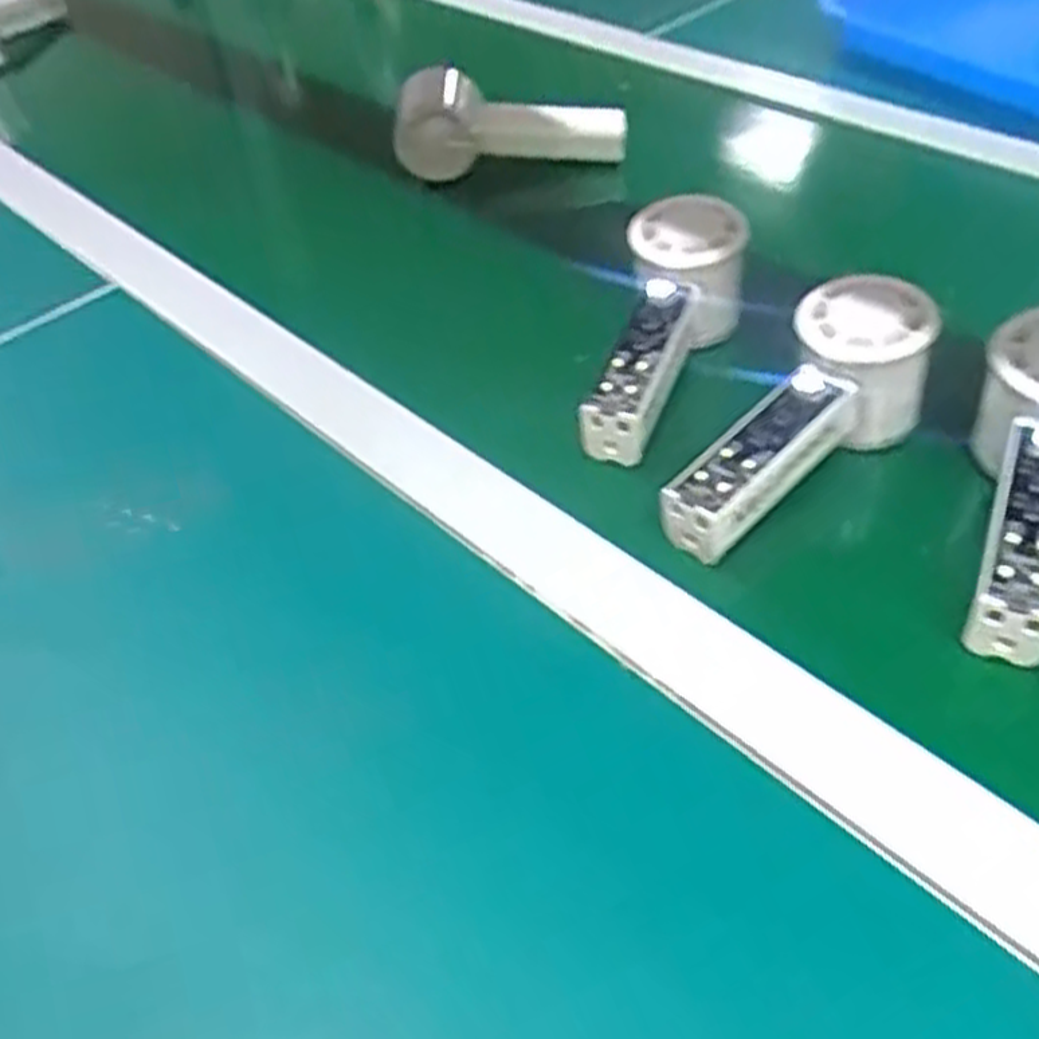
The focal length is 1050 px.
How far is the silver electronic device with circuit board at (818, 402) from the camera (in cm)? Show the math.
Edge pixels: (914, 284), (709, 565)
True size ≈ 14.8 cm
Apparent size = sqrt((914 - 709)^2 + (565 - 284)^2) = 348 px
Depth = focal length * true size / apparent size = 1050 * 14.8 / 348 = 44.7 cm
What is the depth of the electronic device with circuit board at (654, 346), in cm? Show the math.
Edge pixels: (703, 194), (631, 467)
True size ≈ 13.6 cm
Apparent size = sqrt((703 - 631)^2 + (467 - 194)^2) = 282 px
Depth = focal length * true size / apparent size = 1050 * 13.6 / 282 = 50.6 cm
